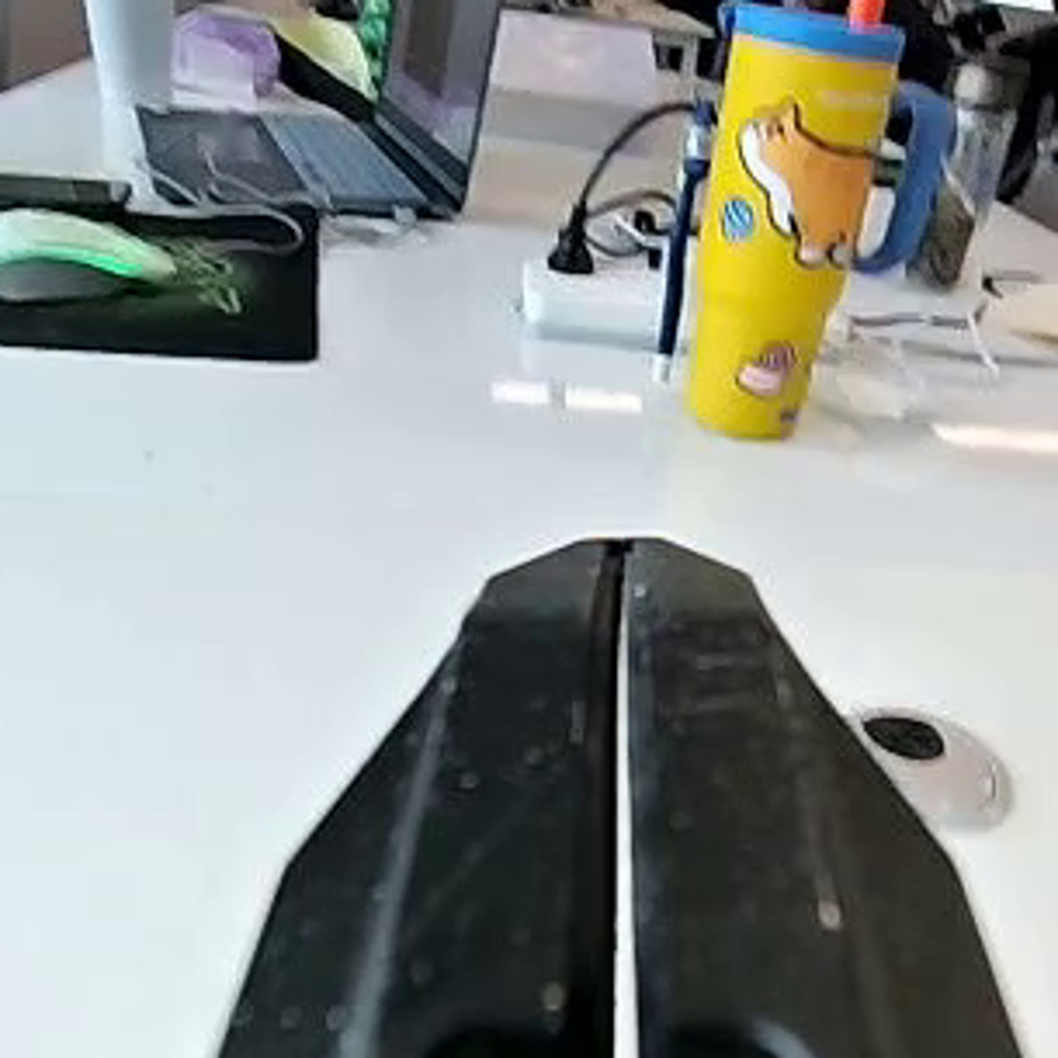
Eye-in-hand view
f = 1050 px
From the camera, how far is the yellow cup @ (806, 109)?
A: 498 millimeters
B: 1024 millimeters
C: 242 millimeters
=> A
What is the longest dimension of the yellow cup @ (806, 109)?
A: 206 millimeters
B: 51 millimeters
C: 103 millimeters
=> A
